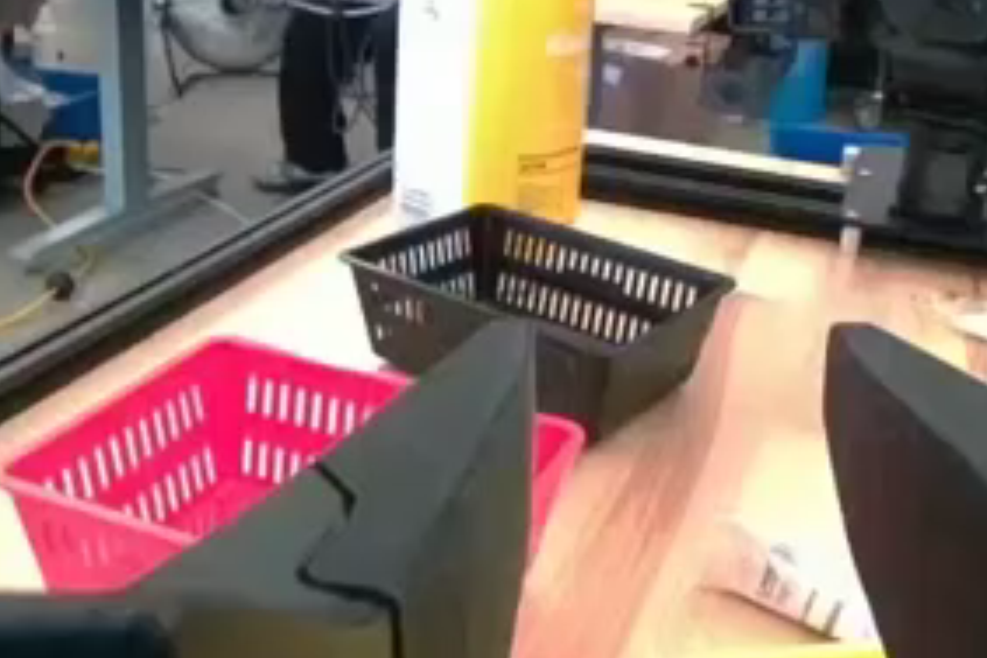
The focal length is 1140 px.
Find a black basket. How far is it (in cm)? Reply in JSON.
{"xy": [484, 264], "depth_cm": 59.6}
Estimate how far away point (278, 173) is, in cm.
335.8
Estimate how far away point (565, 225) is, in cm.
58.5
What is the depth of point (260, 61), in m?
4.00
